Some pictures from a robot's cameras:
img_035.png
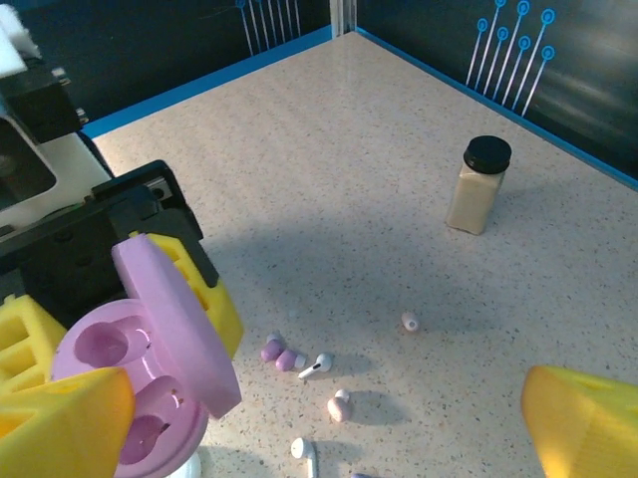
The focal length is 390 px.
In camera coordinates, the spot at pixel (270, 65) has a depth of 0.709 m.
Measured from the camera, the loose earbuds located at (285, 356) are 0.361 m away.
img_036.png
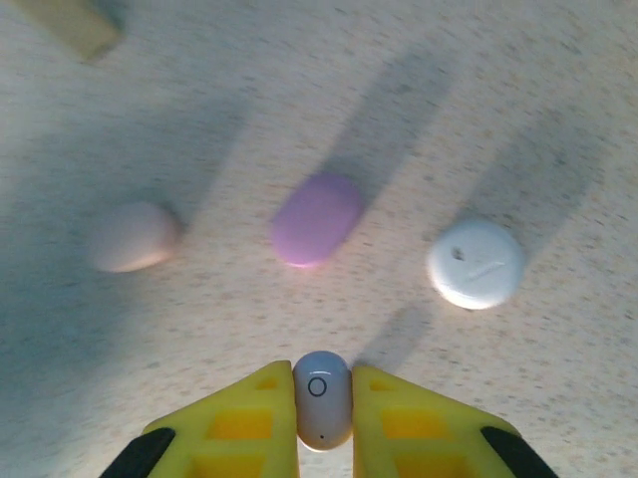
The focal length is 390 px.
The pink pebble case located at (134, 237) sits 0.247 m from the camera.
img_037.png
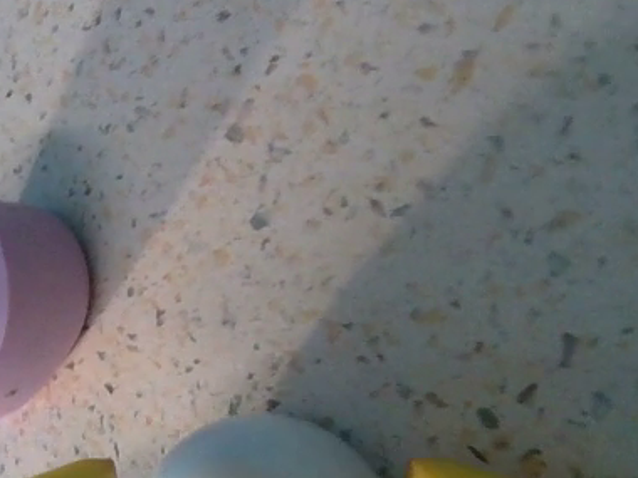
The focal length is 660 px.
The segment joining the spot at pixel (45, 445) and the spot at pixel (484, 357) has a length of 0.110 m.
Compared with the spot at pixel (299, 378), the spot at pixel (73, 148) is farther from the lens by 0.032 m.
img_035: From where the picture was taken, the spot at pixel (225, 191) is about 0.520 m away.
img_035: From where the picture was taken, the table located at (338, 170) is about 0.528 m away.
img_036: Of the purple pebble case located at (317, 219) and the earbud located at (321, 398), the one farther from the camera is the purple pebble case.
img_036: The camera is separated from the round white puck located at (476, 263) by 0.205 m.
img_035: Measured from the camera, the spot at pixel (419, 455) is 0.316 m away.
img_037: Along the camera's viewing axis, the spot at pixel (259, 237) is 0.120 m out.
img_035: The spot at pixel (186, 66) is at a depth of 0.701 m.
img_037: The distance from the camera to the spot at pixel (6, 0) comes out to 0.161 m.
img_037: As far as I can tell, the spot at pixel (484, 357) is 0.099 m from the camera.
